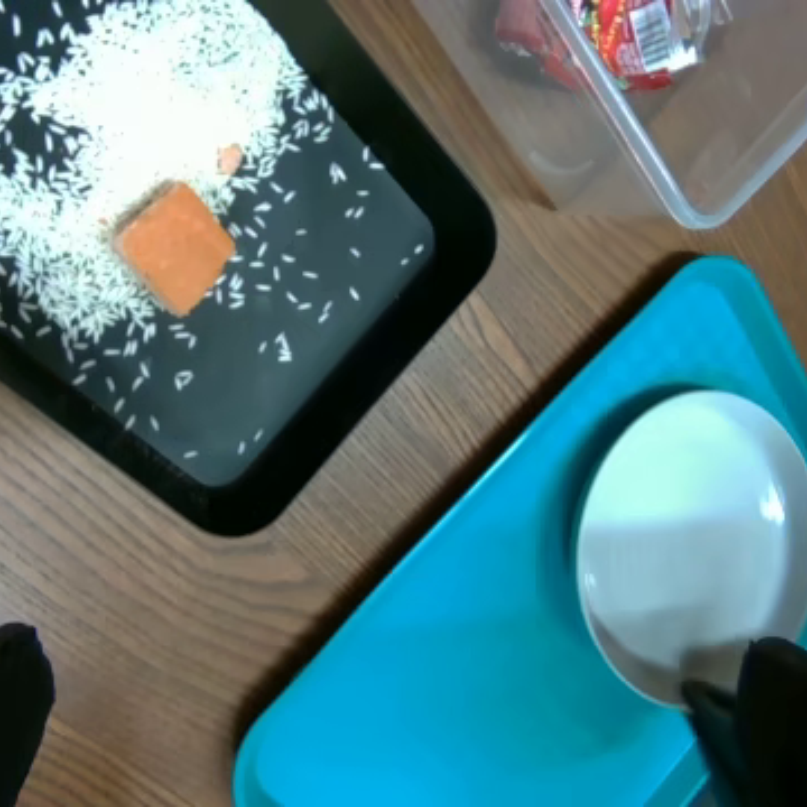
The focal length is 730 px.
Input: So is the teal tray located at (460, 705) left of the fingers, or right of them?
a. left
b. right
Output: b
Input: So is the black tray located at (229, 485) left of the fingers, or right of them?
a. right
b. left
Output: b
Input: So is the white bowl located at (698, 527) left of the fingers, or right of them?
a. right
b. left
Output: a
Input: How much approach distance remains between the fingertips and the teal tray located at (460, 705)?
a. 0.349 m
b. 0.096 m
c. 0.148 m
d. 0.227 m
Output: d
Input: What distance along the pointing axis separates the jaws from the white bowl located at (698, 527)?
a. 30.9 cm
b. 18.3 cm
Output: a
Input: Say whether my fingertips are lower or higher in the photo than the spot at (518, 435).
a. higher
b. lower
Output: b
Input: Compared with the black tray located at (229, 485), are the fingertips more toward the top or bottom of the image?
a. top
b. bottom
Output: b
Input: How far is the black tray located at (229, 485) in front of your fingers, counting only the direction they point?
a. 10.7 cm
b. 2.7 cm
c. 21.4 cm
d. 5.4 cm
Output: c
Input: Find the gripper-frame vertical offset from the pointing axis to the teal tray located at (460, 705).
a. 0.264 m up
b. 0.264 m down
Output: b
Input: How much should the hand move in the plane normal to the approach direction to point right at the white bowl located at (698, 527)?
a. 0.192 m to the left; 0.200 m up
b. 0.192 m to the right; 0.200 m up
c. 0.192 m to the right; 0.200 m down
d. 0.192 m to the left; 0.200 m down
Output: c
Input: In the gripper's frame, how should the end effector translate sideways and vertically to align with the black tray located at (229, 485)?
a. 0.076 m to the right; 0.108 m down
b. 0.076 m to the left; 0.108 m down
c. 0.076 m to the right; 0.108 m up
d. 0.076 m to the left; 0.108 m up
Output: b
